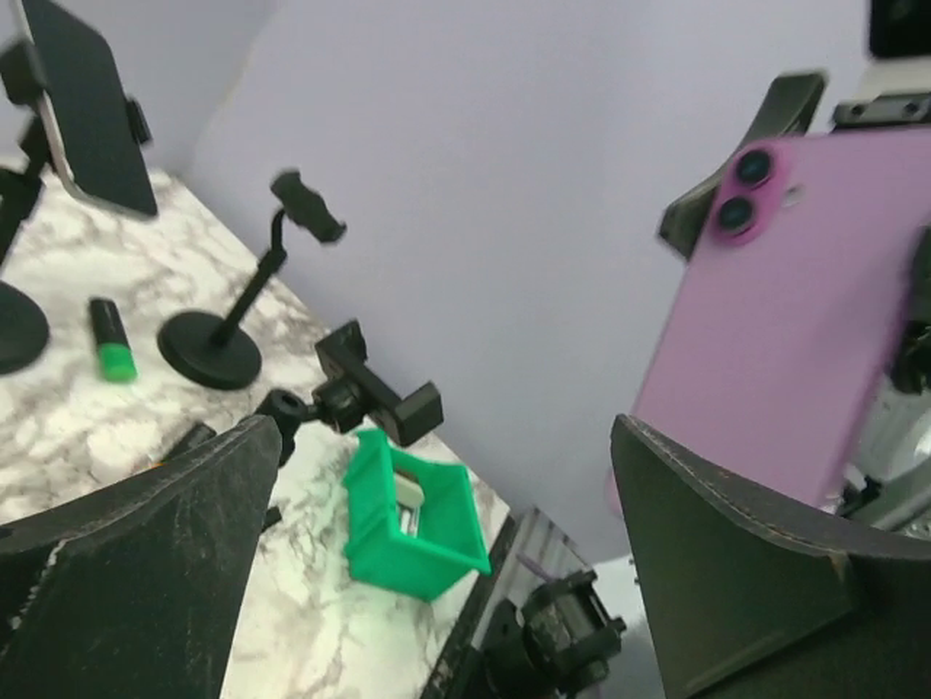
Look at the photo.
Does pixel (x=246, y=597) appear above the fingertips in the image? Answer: No.
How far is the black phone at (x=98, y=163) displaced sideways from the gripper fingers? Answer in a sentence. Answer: The horizontal offset in the image from the tool tip to the black phone at (x=98, y=163) is 227 mm to the left.
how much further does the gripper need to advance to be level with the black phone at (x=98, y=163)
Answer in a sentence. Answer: Along the gripper's pointing direction, the black phone at (x=98, y=163) lies ahead of the fingertips by 240 mm.
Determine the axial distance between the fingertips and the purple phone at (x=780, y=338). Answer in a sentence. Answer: Looking down the gripper's axis, the fingertips are behind the purple phone at (x=780, y=338) by 38 mm.
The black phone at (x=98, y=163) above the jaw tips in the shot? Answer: Yes.
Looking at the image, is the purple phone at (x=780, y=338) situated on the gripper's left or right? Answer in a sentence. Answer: To grasp the purple phone at (x=780, y=338), the jaws have to slide right.
